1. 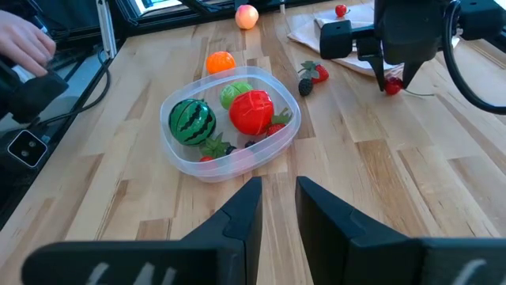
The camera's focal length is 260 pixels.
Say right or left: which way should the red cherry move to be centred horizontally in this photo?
left

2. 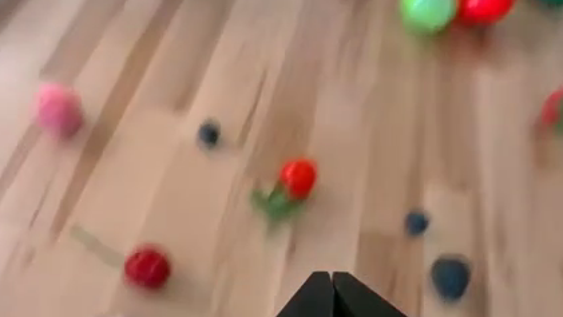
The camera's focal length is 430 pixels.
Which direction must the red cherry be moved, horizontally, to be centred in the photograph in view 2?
right

